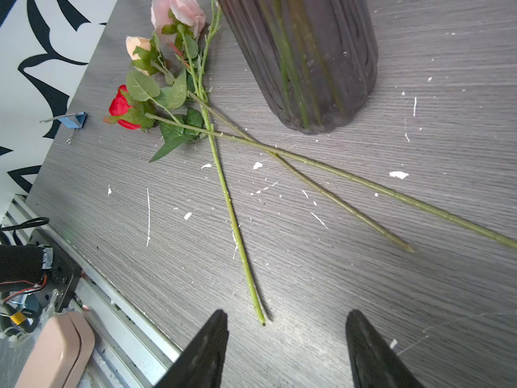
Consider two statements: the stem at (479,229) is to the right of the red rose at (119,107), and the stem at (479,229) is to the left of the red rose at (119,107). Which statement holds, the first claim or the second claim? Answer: the first claim
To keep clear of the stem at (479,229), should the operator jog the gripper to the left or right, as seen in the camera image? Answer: left
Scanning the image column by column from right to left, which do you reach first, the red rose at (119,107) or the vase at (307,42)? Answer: the vase
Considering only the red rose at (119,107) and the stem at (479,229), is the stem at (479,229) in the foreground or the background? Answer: the foreground
